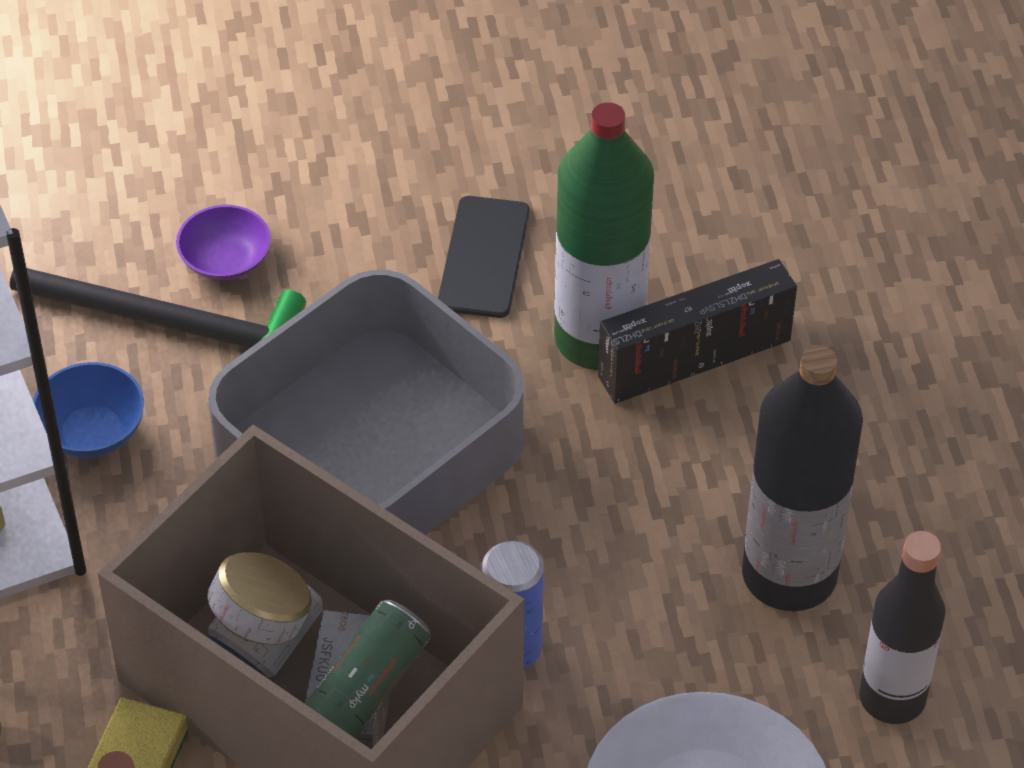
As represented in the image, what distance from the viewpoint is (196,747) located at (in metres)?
2.553

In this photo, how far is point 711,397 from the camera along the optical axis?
279.3cm

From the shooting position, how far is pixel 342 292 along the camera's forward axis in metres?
2.766

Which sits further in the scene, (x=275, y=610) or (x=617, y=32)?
(x=617, y=32)

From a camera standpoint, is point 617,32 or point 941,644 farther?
point 617,32

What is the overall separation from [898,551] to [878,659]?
199 millimetres

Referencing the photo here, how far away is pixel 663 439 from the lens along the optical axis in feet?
9.061

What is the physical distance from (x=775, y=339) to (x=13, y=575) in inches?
29.91

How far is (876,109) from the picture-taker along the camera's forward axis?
3.027 m

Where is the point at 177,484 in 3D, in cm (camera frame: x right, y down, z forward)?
(-31.3, 9.4, 272.8)

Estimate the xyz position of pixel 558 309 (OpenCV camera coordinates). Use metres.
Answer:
(0.044, -0.071, 2.784)

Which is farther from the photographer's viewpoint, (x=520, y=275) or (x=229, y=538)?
(x=520, y=275)

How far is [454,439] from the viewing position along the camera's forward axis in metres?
2.757

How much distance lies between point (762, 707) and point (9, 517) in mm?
714

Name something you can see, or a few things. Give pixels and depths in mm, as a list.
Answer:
- bowl (223, 241): 2907 mm

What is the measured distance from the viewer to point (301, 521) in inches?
102.45

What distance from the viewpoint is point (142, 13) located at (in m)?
3.110

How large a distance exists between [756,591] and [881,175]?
539 mm
